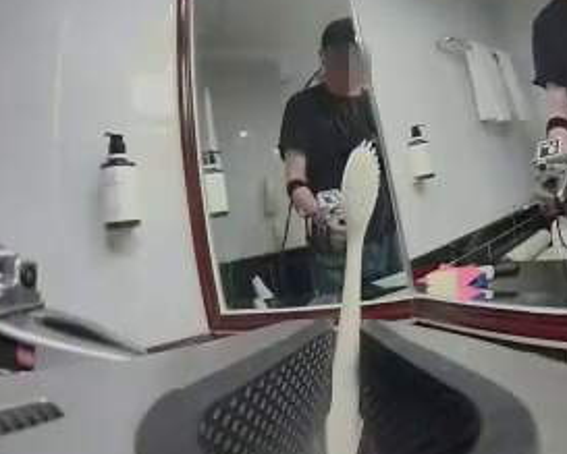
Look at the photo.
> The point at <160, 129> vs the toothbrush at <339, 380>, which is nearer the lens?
The toothbrush at <339, 380>
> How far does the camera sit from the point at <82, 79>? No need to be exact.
54 cm
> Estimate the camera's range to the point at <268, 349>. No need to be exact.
10 cm
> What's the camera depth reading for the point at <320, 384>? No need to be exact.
11 cm
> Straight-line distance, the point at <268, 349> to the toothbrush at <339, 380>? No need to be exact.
4 cm
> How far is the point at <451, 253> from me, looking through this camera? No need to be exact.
94 cm
